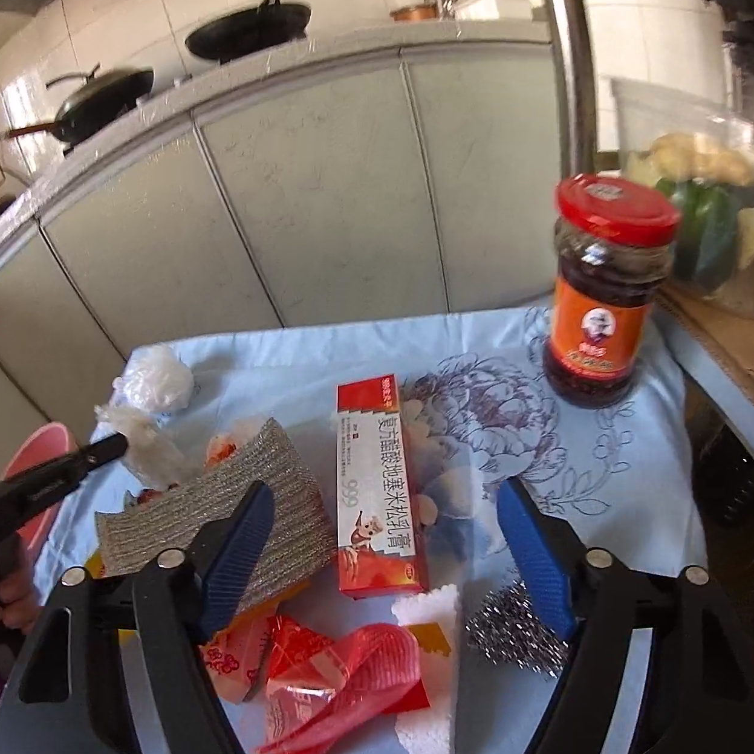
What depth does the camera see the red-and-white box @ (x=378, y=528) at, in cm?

18.0 cm or so.

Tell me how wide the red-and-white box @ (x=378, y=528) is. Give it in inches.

The red-and-white box @ (x=378, y=528): about 1.6 in.

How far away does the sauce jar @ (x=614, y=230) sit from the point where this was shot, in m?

0.129 m or so.

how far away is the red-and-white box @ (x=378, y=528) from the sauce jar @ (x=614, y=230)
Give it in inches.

About 7.1 in.

